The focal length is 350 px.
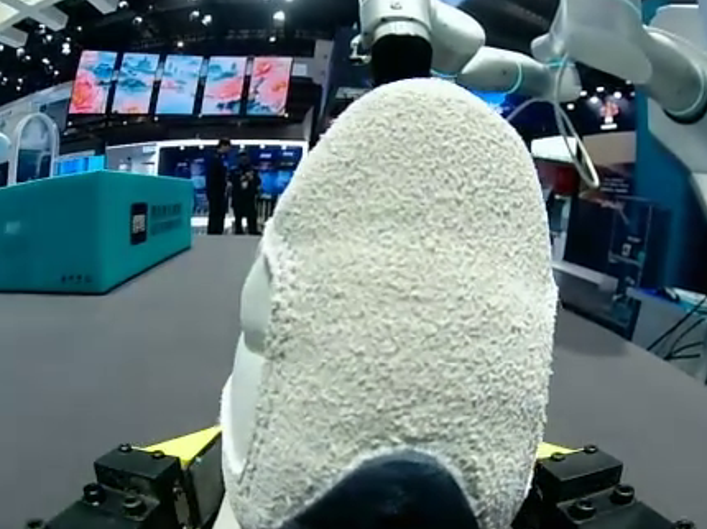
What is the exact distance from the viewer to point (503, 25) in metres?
4.310

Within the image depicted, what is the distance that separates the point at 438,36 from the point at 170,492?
57.9 centimetres

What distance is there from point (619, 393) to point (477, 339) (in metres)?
0.252

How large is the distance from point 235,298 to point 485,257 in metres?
0.345

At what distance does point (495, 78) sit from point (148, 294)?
2.225 ft

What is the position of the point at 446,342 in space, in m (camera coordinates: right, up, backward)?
(0.013, -0.011, -0.046)

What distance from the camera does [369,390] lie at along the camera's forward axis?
4.6 centimetres

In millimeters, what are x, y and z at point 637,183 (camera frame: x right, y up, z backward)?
(1924, 646, -1770)

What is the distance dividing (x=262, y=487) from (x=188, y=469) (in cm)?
4.0

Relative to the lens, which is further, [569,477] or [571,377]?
[571,377]

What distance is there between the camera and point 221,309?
32.1cm

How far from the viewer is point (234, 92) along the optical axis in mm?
5341

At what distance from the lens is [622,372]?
0.233 metres

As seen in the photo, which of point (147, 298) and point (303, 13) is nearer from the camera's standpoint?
point (147, 298)

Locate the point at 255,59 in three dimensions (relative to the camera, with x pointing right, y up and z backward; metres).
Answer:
(-1.773, 3.721, -5.317)

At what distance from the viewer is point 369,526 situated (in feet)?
0.131

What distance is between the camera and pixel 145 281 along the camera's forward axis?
1.294 feet

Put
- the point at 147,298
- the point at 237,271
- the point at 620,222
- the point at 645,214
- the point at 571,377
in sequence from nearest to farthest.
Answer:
the point at 571,377 → the point at 147,298 → the point at 237,271 → the point at 645,214 → the point at 620,222

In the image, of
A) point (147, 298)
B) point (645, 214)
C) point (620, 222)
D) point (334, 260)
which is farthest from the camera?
point (620, 222)

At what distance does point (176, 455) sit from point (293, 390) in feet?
0.165

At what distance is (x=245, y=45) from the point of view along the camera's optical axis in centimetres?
499.2

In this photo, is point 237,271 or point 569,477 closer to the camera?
point 569,477

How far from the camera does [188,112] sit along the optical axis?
16.903 ft
